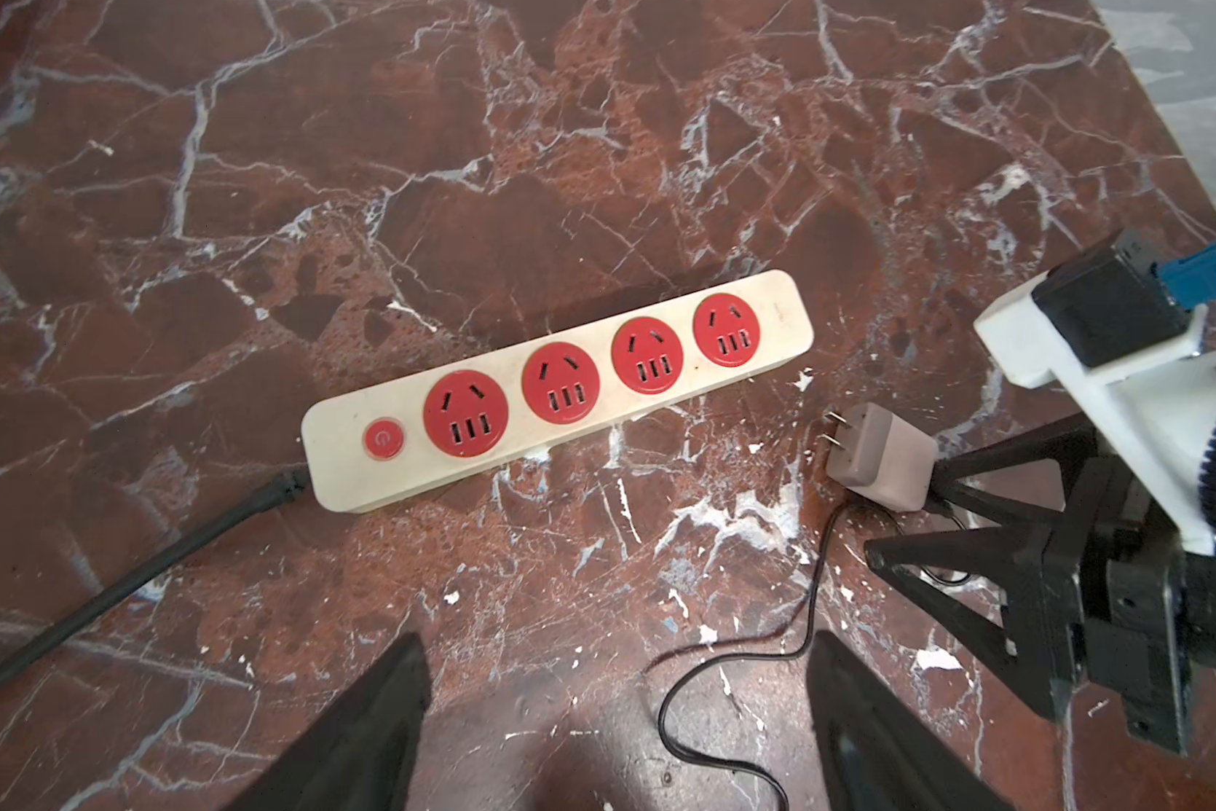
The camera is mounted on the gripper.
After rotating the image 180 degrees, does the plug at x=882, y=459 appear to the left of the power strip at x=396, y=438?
yes

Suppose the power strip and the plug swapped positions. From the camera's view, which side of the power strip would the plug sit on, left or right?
left

